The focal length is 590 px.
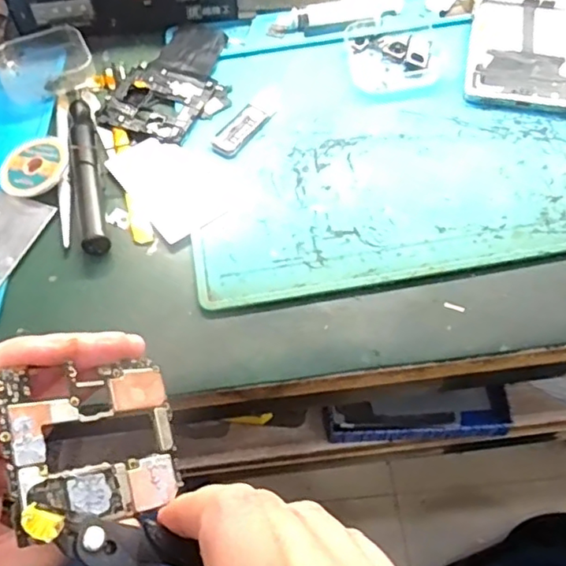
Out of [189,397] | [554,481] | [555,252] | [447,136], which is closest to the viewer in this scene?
[189,397]

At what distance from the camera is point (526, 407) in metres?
0.446

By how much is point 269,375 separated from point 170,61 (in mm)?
254

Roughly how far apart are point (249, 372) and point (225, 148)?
0.157 m

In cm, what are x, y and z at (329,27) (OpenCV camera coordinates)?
(3.4, -18.7, 43.8)

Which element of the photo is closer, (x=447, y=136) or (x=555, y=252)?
(x=555, y=252)

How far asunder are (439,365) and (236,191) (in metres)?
0.159

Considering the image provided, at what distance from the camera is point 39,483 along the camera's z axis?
0.189 meters

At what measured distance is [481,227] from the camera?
1.145 feet

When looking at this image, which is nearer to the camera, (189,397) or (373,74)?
(189,397)

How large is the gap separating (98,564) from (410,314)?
7.91 inches

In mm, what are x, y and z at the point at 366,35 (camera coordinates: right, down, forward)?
(60, -179, 433)

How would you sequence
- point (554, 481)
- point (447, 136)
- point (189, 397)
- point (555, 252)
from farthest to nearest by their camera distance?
point (554, 481), point (447, 136), point (555, 252), point (189, 397)

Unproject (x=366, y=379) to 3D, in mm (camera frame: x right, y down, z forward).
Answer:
(44, 51, 313)

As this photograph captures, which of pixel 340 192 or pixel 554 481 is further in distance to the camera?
pixel 554 481

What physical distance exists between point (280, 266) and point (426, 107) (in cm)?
15.8

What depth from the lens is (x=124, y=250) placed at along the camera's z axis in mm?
350

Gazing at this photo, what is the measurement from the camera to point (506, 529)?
96.6 cm

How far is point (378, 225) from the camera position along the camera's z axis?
352 millimetres

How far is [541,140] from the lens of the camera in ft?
1.259

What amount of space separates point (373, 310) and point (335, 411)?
0.463ft

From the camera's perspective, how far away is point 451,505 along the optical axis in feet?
3.303

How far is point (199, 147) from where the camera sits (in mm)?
386
